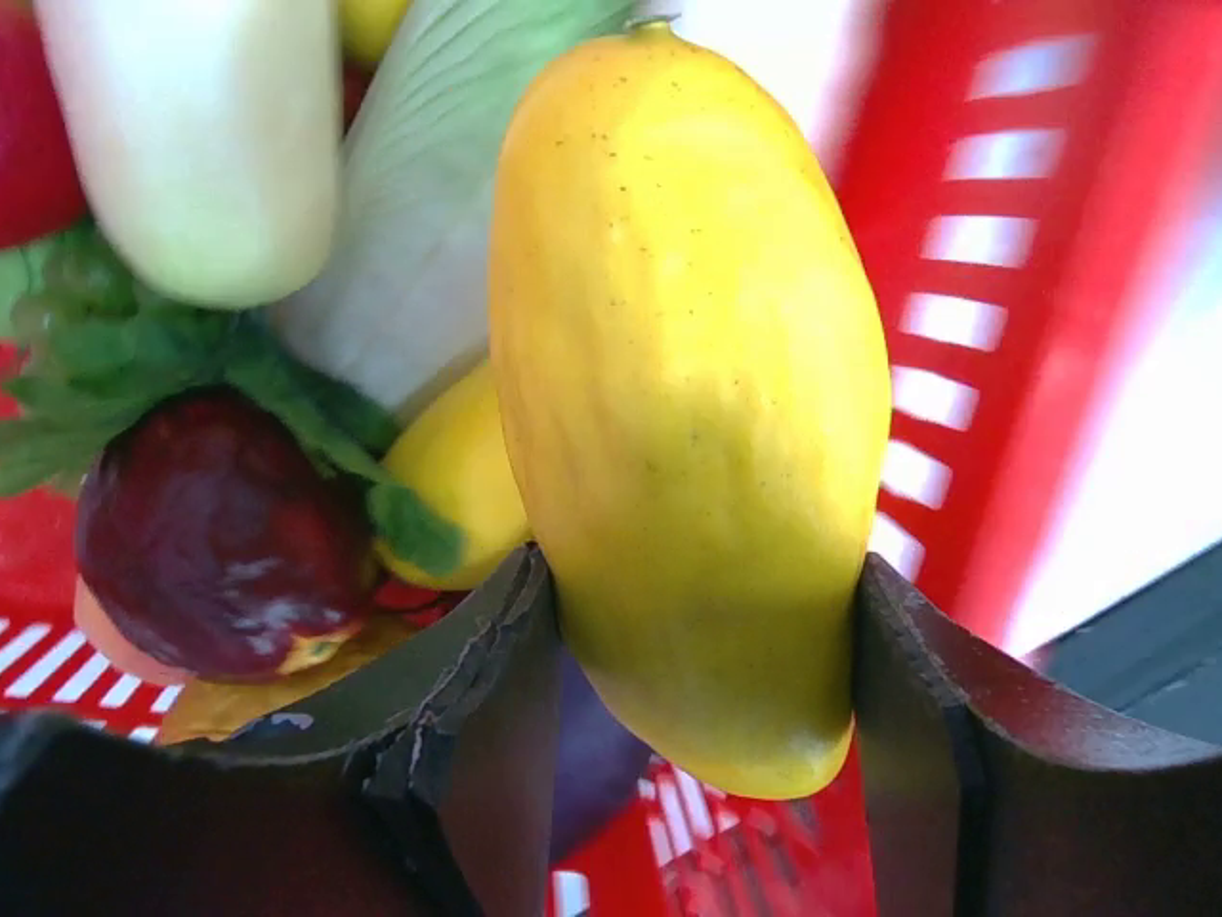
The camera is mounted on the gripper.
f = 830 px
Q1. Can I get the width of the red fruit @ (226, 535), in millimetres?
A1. approx. 80 mm

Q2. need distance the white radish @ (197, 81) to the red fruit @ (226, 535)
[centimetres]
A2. approx. 10.9 cm

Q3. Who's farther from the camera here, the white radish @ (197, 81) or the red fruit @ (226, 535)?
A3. the red fruit

